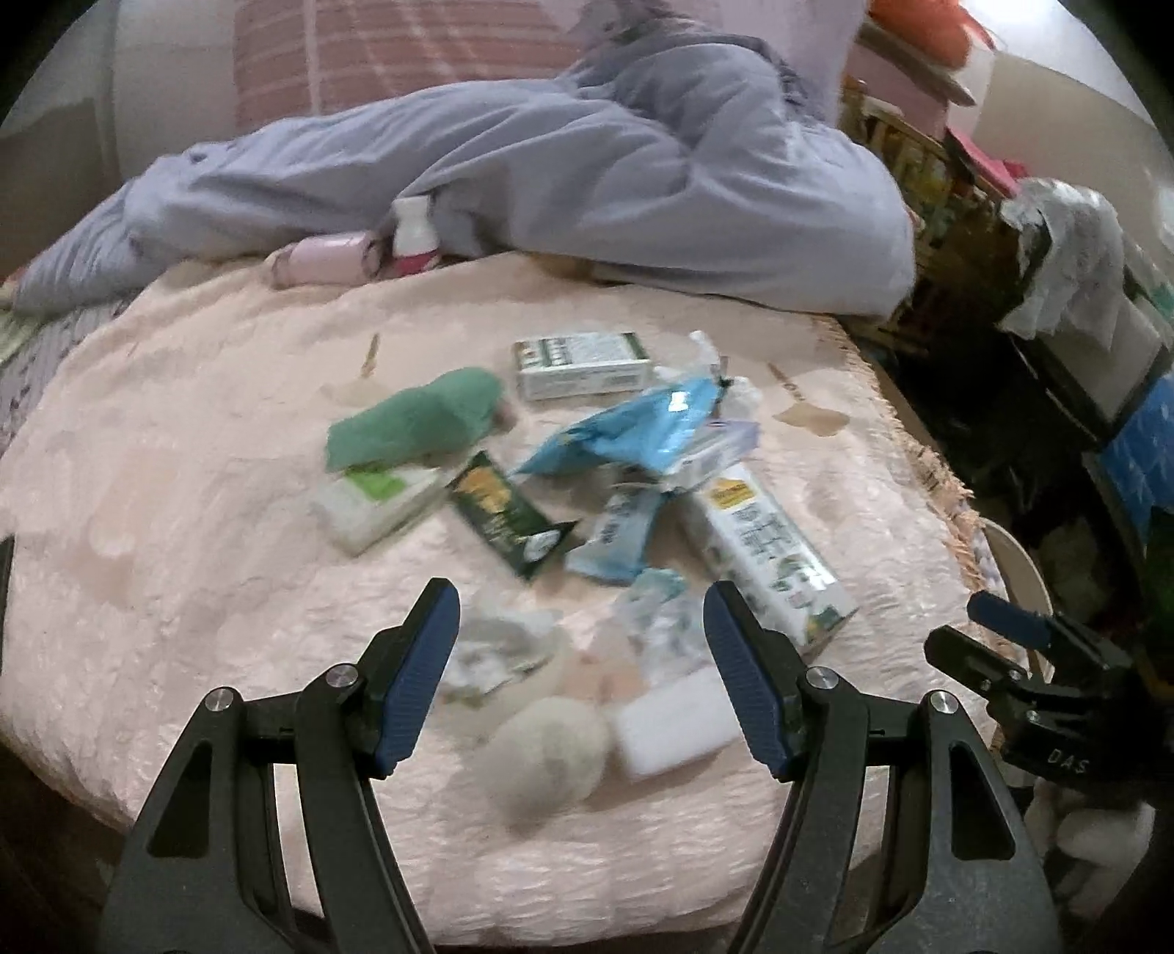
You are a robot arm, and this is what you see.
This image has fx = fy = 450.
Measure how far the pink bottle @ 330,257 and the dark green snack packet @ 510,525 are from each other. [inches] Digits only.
15.5
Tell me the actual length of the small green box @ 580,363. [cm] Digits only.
10.6
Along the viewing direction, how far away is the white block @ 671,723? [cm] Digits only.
17.0
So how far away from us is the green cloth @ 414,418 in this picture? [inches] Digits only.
10.9
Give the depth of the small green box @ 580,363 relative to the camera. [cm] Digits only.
34.1
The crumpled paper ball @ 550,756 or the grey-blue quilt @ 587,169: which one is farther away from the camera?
grey-blue quilt
